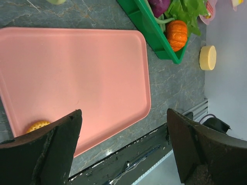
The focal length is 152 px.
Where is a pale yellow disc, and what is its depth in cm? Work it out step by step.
Pixel: (208, 58)
Endpoints: (207, 45), (207, 70)
Apparent size = 70 − 45 = 25 px
Physical size ≈ 10.5 cm
Distance = focal length × physical size ÷ apparent size = 152 × 10.5 ÷ 25 = 63.8 cm
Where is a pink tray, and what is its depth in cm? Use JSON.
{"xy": [77, 69], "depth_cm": 27.2}
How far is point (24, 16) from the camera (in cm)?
21.2
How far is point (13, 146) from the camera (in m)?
0.06
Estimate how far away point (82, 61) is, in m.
0.28
